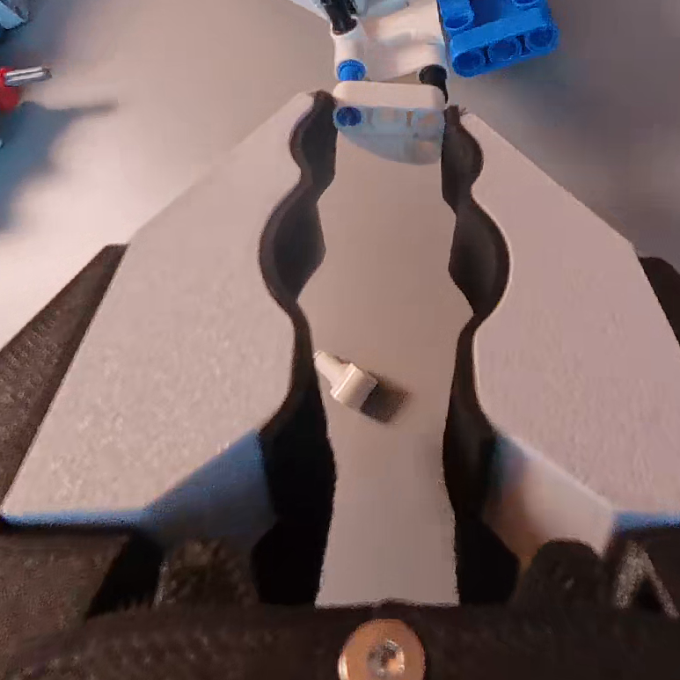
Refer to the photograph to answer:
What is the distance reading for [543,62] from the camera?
6.60 inches

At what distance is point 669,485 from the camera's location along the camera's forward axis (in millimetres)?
69

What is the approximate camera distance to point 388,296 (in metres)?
0.172

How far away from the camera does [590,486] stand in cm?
6.9

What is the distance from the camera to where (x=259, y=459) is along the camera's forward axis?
7.4cm

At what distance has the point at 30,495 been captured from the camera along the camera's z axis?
7.2cm

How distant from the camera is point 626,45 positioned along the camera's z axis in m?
0.160
